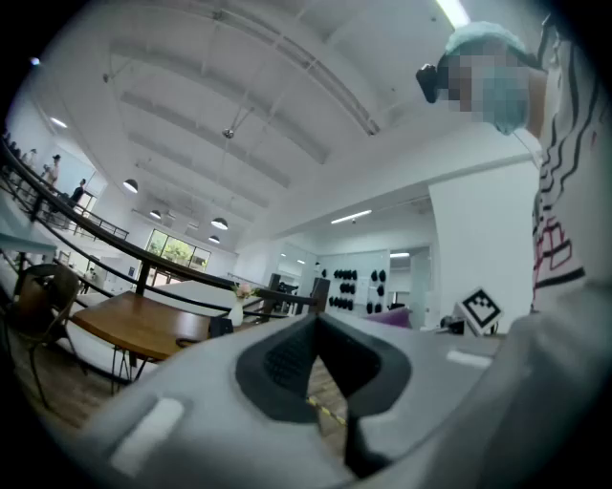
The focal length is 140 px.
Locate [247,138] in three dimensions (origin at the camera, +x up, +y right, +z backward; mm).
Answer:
(2770, -1643, -3114)

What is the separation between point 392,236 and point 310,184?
270.3cm

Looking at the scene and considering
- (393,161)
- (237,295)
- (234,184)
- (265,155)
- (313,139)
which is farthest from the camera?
(234,184)

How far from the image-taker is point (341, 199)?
2.043 metres

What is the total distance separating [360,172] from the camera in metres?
2.001

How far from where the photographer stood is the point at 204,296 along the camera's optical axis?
6.879 feet

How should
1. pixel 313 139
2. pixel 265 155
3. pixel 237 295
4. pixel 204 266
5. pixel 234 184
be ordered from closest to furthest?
1. pixel 237 295
2. pixel 313 139
3. pixel 265 155
4. pixel 234 184
5. pixel 204 266

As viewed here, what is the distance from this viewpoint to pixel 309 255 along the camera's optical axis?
5.713 metres

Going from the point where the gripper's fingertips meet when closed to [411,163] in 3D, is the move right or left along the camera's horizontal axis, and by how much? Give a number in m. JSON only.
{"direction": "right", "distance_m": 1.204}

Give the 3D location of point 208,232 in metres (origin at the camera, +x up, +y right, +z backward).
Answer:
(0.554, -4.727, -5.951)

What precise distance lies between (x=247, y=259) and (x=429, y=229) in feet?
20.573

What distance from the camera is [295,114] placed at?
240.6 centimetres

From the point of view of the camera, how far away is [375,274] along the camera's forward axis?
3952mm

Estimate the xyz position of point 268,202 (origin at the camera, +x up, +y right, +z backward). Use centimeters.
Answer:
(161.8, -162.3, -538.4)

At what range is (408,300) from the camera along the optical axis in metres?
3.582

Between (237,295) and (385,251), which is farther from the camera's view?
(385,251)

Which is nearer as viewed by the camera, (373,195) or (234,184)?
(373,195)

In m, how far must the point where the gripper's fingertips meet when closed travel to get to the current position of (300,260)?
5.495

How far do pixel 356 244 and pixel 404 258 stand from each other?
5.333ft

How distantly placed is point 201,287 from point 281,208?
2.744 m

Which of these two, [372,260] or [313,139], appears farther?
[372,260]

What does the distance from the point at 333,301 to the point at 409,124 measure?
16.569ft

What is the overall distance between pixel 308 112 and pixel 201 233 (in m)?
6.462

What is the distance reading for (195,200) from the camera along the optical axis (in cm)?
509.3

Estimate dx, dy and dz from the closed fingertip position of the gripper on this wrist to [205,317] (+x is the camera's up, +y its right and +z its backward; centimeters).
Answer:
(-55.0, -86.9, -84.9)

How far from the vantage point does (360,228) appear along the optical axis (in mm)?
4716

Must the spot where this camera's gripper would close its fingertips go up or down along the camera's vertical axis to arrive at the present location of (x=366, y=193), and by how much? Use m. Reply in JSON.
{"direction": "up", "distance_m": 0.707}
